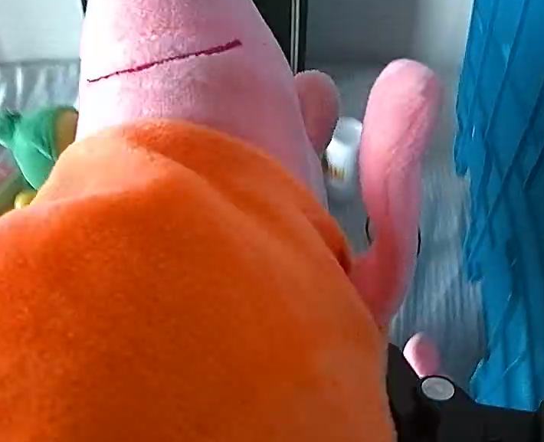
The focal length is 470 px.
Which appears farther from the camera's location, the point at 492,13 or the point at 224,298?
the point at 492,13

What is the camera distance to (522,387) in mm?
222

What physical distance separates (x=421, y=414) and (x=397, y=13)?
677 mm

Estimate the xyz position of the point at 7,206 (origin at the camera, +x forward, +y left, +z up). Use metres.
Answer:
(0.430, 0.269, 0.011)

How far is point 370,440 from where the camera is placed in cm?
7.3

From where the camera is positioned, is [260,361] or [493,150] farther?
[493,150]

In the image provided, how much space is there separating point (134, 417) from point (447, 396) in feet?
0.199

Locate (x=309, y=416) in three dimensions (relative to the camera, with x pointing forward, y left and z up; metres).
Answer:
(0.067, -0.007, -0.029)

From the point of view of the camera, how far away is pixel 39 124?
1.290 ft

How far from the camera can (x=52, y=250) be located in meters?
0.066

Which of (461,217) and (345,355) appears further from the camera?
(461,217)

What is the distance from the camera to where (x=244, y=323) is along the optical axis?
6.9cm

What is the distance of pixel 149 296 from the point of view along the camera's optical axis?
0.213 ft

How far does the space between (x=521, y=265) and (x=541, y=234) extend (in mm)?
29

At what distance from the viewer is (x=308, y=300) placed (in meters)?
0.079

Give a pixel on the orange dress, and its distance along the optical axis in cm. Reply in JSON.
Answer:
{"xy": [158, 303], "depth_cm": 6.5}

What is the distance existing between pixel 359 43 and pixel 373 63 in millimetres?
41

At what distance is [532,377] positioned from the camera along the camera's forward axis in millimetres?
214
